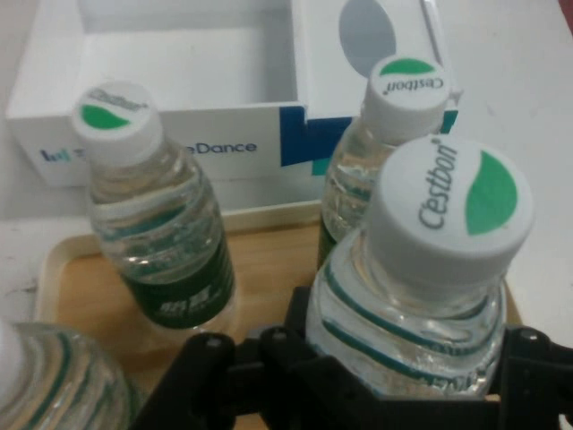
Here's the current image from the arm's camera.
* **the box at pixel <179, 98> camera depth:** 0.47 metres
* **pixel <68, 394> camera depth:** 0.19 metres
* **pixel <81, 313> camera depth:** 0.36 metres
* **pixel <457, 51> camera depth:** 0.50 metres
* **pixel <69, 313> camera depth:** 0.36 metres
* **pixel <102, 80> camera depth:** 0.48 metres
